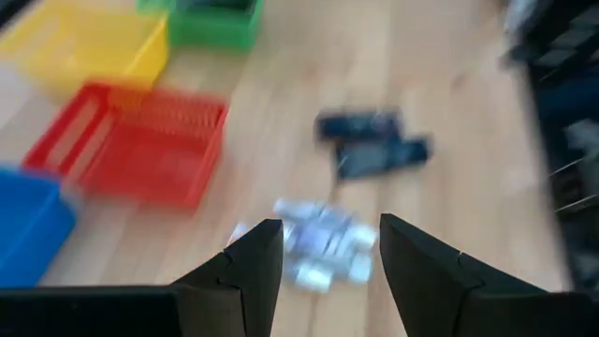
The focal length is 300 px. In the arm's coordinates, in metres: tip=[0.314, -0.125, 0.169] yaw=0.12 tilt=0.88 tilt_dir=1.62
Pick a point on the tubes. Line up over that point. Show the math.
Tubes: pixel (318, 245)
Spot straight below the gripper: (295, 297)
Error right in the image ≈ 0.019 m
Error up in the image ≈ 0.040 m
Image right, in the arm's axes = (cos(yaw), sin(yaw)) = (cos(0.12), sin(0.12)) = (0.993, 0.120)
Image up, in the arm's axes = (-sin(yaw), cos(yaw)) = (-0.120, 0.993)
Move = error right × image right + error up × image up = 0.019 × (0.993, 0.120) + 0.040 × (-0.120, 0.993) = (0.014, 0.042) m
Target = tip + move = (0.314, -0.125) + (0.014, 0.042) = (0.328, -0.083) m
Distance to move = √(0.014² + 0.042²) = 0.044 m
Lined up already (within 0.02 m)? 0.044 ≥ 0.02, so no
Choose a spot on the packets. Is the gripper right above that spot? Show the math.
Packets: pixel (372, 149)
Spot straight below the gripper: (295, 297)
Error right in the image ≈ 0.077 m
Error up in the image ≈ 0.142 m
Image right, in the arm's axes = (cos(yaw), sin(yaw)) = (cos(0.12), sin(0.12)) = (0.993, 0.120)
Image up, in the arm's axes = (-sin(yaw), cos(yaw)) = (-0.120, 0.993)
Move = error right × image right + error up × image up = 0.077 × (0.993, 0.120) + 0.142 × (-0.120, 0.993) = (0.059, 0.150) m
Target = tip + move = (0.314, -0.125) + (0.059, 0.150) = (0.373, 0.025) m
Distance to move = √(0.059² + 0.150²) = 0.161 m
Lined up (within 0.02 m)? 0.161 ≥ 0.02, so no
